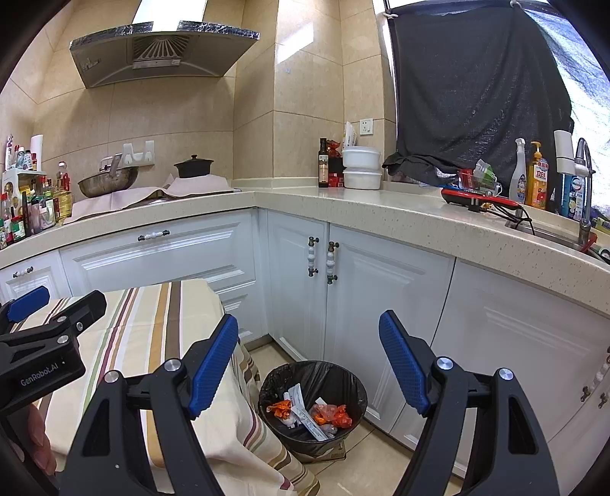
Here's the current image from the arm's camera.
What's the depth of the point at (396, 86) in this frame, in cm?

I'd say 93.4 cm.

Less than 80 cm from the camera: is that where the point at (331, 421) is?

yep

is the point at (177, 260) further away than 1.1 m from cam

nope

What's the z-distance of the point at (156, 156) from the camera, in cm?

The camera is 100.8 cm from the point at (156, 156).

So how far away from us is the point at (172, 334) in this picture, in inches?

I'd say 15.2 in.

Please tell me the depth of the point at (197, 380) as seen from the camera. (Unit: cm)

6.9 cm.

